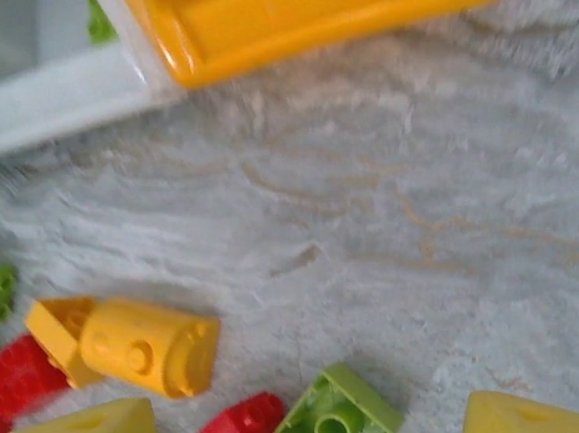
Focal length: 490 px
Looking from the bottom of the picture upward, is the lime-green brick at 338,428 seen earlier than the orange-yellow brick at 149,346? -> Yes
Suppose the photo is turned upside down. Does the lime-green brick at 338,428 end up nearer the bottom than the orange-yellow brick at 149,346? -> No
